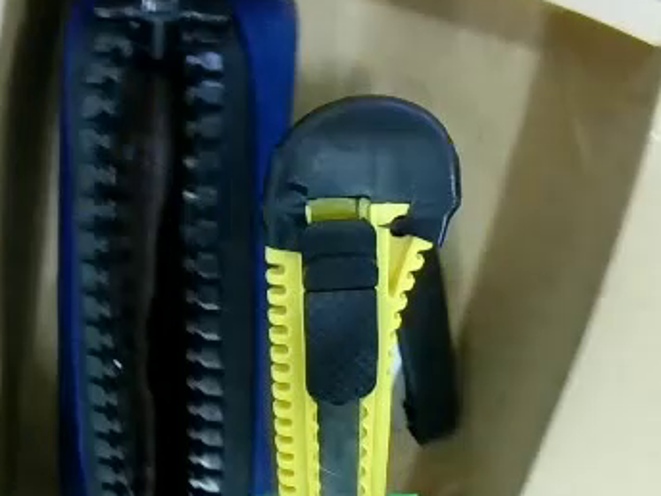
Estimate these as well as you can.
- lens-to-surface at [225, 410] distance: 0.18 m.
- camera depth of the navy zippered pouch at [154, 250]: 0.16 m.
- distance between the black stapler at [425, 373] and the navy zippered pouch at [154, 250]: 0.14 m.
- nearer to lens (the surface at [248, 37] / the black stapler at [425, 373]): The surface at [248, 37].
- true distance the surface at [496, 275] to the surface at [110, 191]: 0.16 m.
- the surface at [496, 275] distance to camera: 0.27 m.
